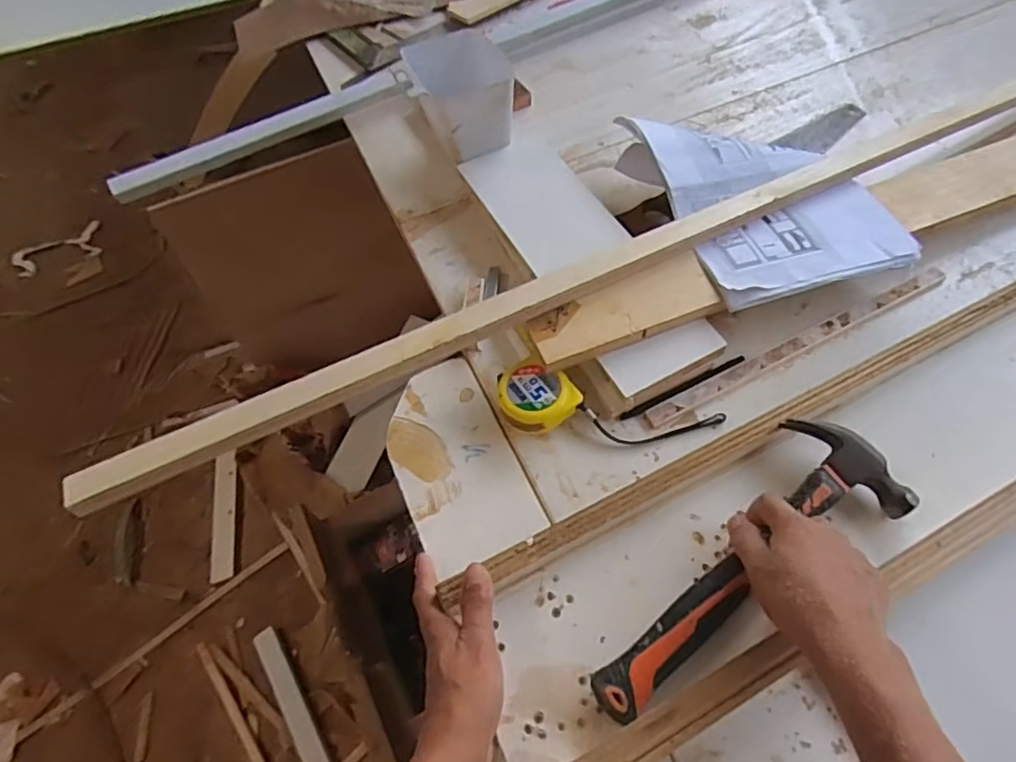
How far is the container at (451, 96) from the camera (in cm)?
71.0
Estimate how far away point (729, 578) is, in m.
0.436
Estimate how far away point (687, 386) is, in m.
0.569
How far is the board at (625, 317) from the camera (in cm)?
56.2
